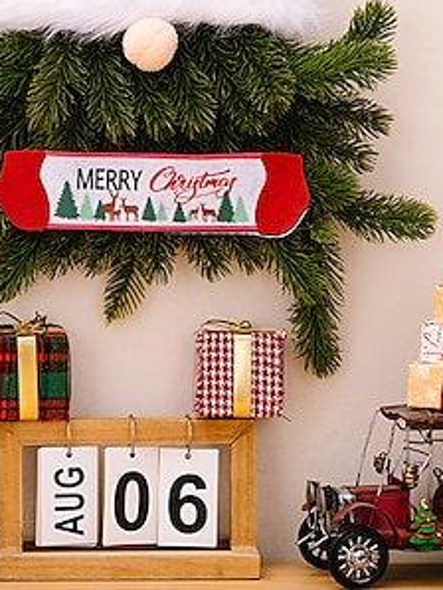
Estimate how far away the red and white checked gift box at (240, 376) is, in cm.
170.0
